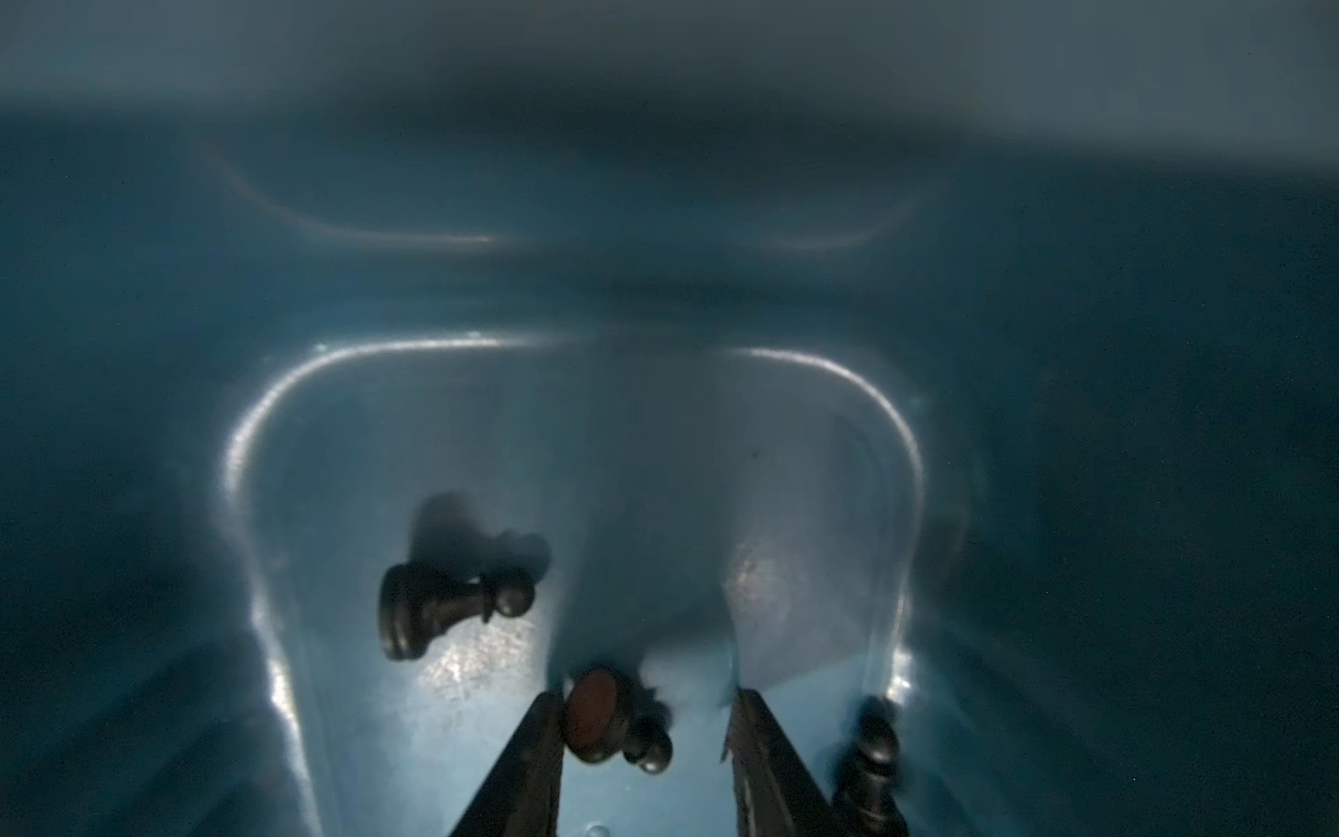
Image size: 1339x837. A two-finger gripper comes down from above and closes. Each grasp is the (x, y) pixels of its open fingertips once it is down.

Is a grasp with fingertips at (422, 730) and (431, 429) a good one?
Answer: Yes

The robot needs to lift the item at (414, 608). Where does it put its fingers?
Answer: [[425, 672], [439, 511]]

